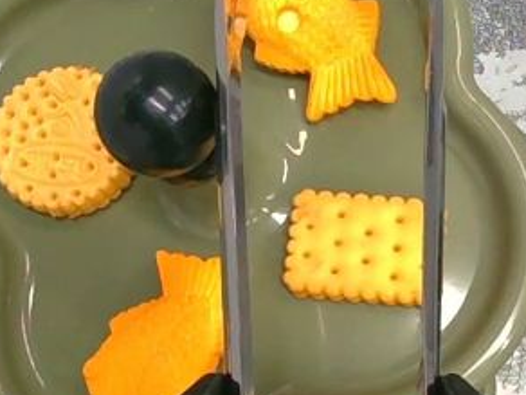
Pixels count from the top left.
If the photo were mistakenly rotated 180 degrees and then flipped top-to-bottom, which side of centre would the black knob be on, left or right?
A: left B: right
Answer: B
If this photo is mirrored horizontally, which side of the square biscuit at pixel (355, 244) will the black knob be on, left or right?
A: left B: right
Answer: B
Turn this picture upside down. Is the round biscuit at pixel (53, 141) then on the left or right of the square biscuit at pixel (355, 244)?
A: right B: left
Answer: A
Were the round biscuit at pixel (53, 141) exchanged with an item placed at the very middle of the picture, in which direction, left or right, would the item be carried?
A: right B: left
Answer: B
